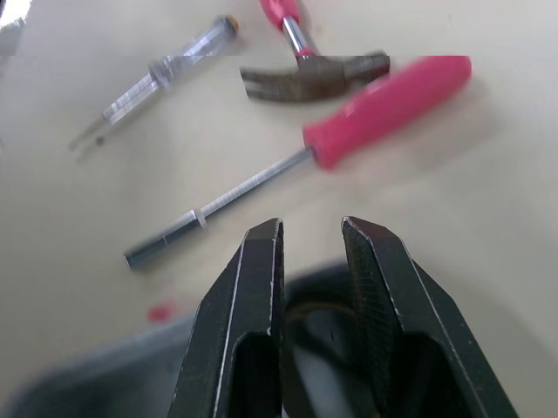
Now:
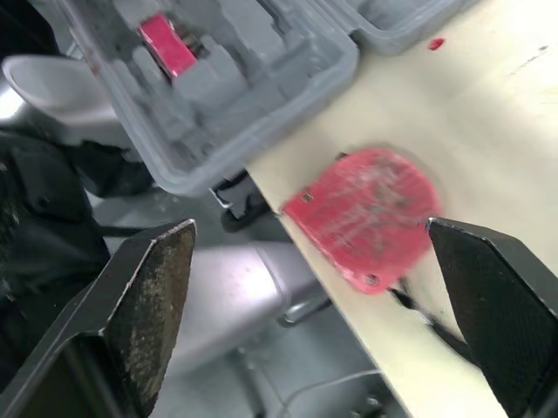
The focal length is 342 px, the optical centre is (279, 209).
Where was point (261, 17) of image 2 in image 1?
out of view
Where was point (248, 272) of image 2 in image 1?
out of view
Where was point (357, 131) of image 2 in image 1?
out of view
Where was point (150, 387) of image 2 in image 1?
on the gripper
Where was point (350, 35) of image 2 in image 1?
out of view
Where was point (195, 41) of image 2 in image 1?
out of view
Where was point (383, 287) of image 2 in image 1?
out of view
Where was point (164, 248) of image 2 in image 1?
on the gripper
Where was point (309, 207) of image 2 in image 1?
out of view
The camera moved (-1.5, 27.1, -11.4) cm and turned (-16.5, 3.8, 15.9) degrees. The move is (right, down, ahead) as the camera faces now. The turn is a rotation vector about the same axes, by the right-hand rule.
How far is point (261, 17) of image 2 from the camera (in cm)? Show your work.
In image 1: out of view, so can't triangulate
Depth ~ 18.9 cm
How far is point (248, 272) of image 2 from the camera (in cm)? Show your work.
In image 1: out of view, so can't triangulate
Depth ~ 31.8 cm
